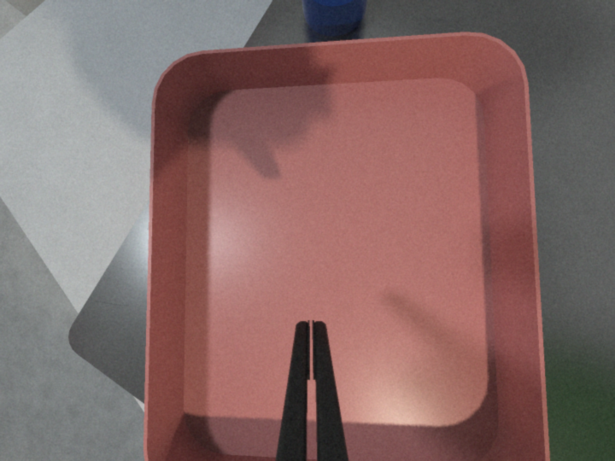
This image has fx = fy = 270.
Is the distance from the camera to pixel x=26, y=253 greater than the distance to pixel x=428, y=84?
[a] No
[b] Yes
b
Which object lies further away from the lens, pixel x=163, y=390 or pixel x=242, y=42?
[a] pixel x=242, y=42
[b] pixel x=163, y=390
a
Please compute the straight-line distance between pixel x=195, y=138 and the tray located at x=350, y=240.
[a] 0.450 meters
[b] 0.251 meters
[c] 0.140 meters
c
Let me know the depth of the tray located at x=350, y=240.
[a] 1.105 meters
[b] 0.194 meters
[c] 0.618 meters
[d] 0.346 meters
b
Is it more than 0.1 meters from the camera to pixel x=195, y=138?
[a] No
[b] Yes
b
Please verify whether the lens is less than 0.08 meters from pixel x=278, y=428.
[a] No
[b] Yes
a
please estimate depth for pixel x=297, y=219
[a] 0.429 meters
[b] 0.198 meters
b
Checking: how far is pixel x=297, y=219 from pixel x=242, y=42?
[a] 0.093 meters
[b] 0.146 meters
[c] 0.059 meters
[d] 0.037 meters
b
